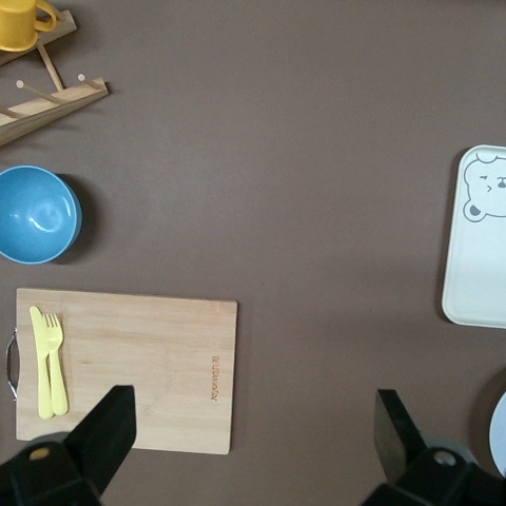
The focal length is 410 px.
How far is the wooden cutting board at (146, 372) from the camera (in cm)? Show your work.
Actual size ≈ 32.4 cm
Edge pixels: (20, 364), (232, 378)
Size in the image = √((232 - 20)² + (378 - 364)²) = 212 px
Depth = focal length × actual size / size in the image = 410 × 32.4 / 212 = 62.7 cm
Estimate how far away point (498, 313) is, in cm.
61.2
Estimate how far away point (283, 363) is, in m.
0.623
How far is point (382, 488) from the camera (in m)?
0.087
